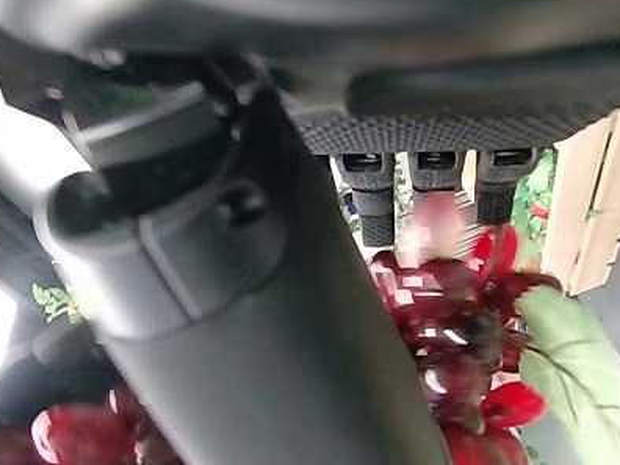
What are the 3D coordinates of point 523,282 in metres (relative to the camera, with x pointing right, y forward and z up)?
(0.062, 0.129, -0.014)

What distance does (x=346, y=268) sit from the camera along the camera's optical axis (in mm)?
61

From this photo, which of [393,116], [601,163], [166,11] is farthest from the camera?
[601,163]

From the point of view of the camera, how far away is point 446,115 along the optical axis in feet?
0.23

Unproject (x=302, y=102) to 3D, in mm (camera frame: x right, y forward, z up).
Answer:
(-1, 66, 17)

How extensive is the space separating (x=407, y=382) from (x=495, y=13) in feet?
0.16

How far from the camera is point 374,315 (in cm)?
6.4

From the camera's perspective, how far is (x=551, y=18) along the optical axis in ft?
0.15

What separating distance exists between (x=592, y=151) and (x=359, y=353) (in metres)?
0.58

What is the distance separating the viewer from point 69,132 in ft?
0.19

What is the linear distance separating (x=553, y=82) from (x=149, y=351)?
0.06m

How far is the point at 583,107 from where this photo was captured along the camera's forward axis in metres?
0.06

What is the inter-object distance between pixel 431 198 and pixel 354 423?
91 mm

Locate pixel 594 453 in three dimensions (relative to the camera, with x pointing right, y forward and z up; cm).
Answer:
(7.5, 11.1, -5.8)

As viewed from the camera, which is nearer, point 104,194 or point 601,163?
point 104,194

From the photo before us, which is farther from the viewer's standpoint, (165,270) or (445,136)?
(445,136)

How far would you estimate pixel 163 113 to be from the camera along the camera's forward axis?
5.5cm

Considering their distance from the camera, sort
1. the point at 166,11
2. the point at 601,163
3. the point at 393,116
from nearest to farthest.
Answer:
the point at 166,11
the point at 393,116
the point at 601,163

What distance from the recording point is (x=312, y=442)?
0.06 meters

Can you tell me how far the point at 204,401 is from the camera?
57 mm

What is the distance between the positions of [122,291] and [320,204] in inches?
0.96

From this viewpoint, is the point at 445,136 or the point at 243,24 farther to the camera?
the point at 445,136
